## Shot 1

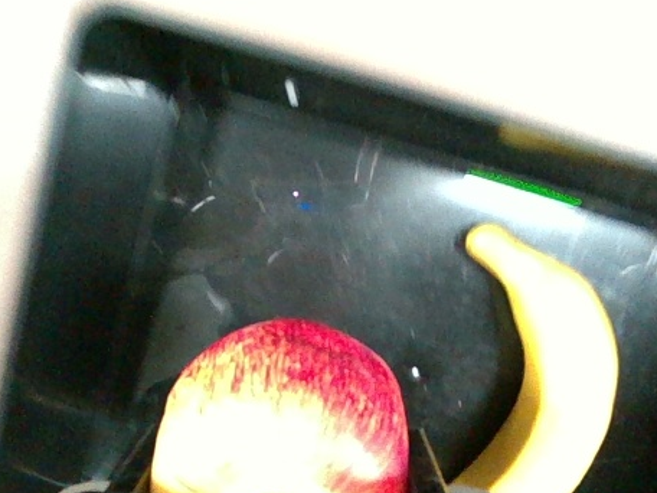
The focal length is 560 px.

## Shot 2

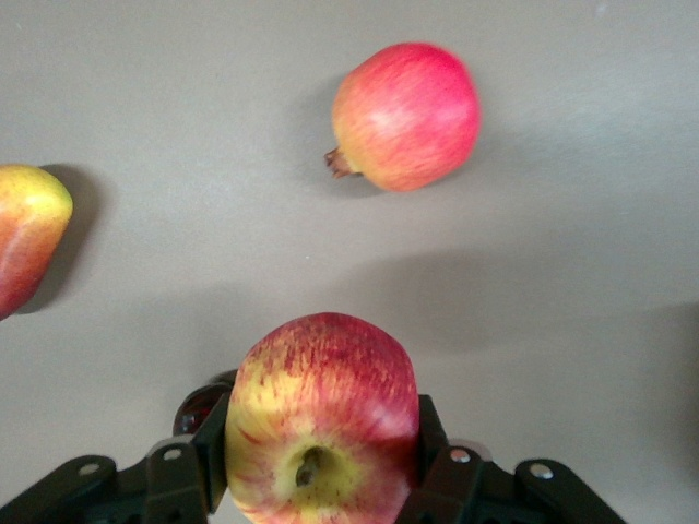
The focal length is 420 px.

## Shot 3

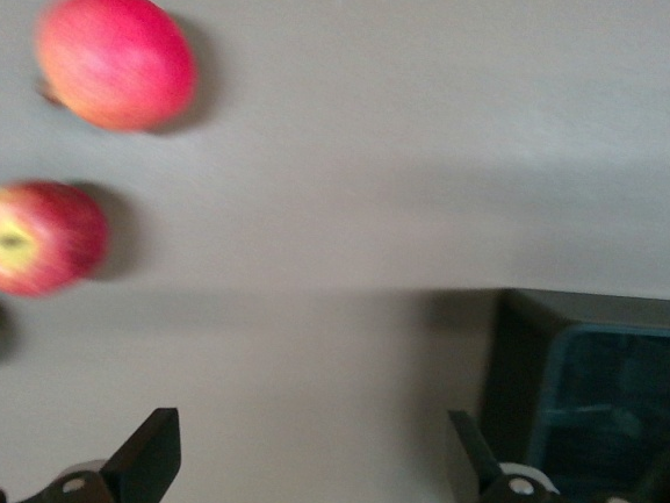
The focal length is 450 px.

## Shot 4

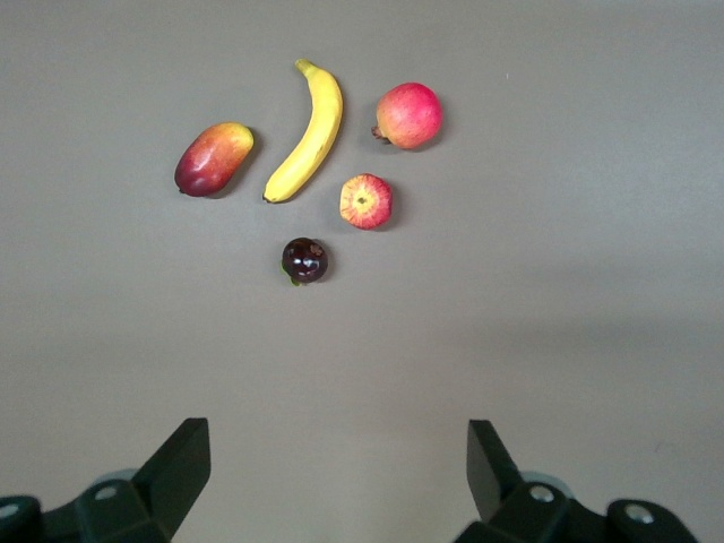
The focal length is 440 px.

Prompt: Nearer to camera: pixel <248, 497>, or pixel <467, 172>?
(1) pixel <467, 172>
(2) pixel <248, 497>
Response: (1)

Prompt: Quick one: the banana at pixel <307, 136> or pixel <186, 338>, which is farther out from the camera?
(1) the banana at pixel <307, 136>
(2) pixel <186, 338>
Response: (2)

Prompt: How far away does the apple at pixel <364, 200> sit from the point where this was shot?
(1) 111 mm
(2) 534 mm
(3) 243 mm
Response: (2)

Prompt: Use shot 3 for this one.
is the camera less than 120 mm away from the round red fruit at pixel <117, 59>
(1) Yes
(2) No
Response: (2)

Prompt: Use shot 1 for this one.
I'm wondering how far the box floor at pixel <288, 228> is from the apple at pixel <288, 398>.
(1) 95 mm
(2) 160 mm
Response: (2)

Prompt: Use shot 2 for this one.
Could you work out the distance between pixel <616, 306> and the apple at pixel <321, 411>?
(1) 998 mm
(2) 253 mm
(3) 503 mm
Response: (2)

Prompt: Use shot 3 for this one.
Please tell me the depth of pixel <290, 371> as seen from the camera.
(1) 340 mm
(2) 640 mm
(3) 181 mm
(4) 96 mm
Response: (1)

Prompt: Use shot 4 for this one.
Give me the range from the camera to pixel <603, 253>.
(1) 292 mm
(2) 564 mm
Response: (2)

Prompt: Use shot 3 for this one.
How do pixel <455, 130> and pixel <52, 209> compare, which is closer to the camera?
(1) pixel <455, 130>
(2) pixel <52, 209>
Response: (2)

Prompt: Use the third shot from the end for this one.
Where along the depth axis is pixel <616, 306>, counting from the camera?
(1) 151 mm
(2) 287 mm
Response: (2)

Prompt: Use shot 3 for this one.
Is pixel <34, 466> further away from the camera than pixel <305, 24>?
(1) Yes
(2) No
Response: (1)

